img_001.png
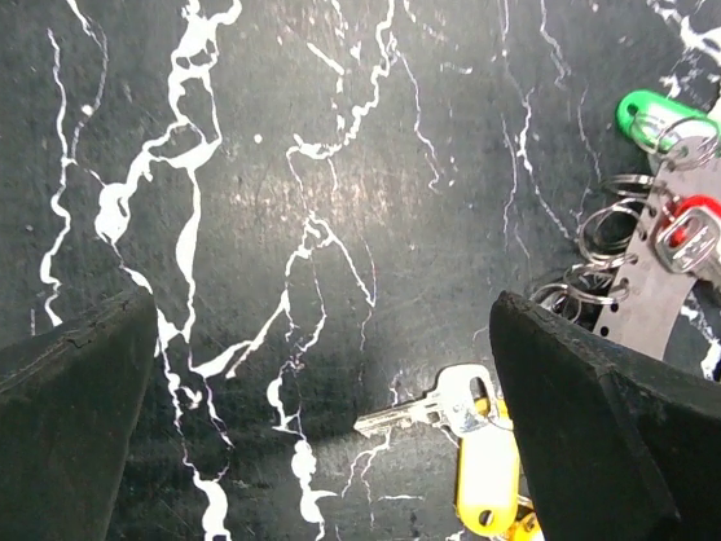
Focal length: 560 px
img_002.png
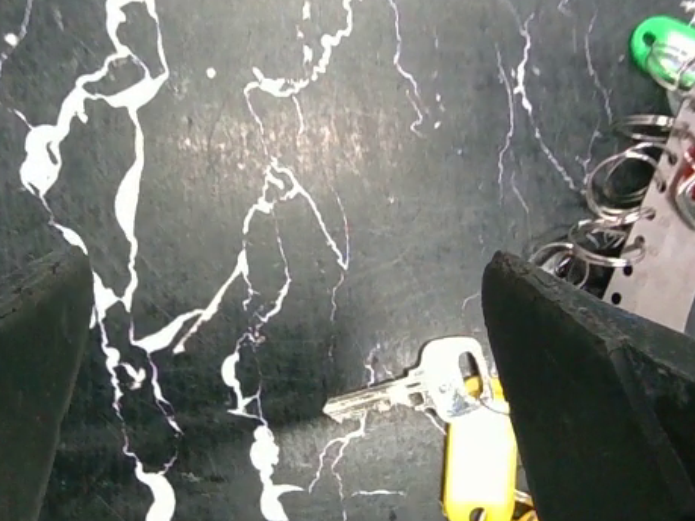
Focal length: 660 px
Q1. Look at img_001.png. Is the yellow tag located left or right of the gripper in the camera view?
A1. right

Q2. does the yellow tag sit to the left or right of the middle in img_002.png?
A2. right

